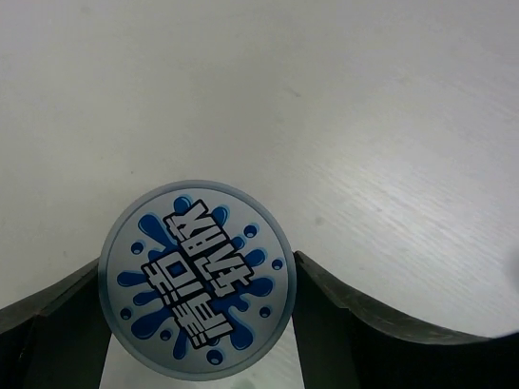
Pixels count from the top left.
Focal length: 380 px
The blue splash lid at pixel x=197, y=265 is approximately six centimetres in width.
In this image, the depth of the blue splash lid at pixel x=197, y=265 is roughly twelve centimetres.
